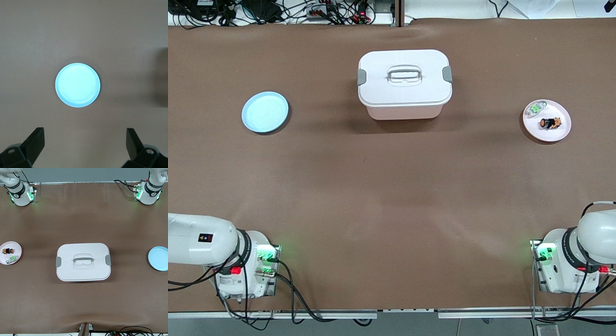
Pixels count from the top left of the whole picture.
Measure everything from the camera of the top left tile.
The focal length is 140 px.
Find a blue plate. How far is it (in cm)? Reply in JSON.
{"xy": [78, 85], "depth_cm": 58.8}
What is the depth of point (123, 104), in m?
0.607
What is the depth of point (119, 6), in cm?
54.7
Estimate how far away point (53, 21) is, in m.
0.553
